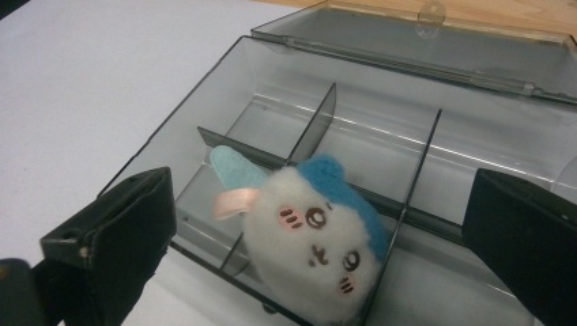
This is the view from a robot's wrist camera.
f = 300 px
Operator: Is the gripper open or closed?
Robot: Open, with its jaws apart
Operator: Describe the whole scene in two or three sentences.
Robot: A see-through smoky grey box with dividers sits with its lid folded back. A small white and blue plush toy with a cartoon face and pink cheeks rests in the box, and the other compartments look empty. Two black gripper fingers reach in from the left and right edges of the photo.
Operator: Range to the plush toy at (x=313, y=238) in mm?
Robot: About 109 millimeters.
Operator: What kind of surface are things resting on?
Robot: They are resting on a plain, pale whitish surface.
